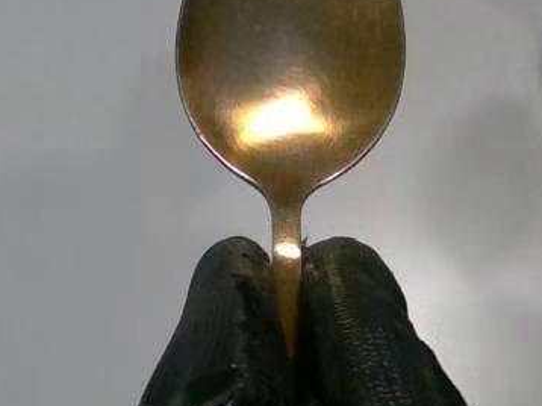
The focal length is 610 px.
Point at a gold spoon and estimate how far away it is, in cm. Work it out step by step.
Position in the image: (292, 41)
Edges: (179, 59), (374, 140)
Apparent size = √((374 − 179)² + (140 − 59)²) = 211 px
Actual size ≈ 4.1 cm
Distance from the camera = focal length × actual size ÷ apparent size = 610 × 4.1 ÷ 211 = 11.9 cm
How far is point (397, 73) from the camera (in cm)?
11.8
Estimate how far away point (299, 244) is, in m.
0.11
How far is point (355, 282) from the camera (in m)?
0.08
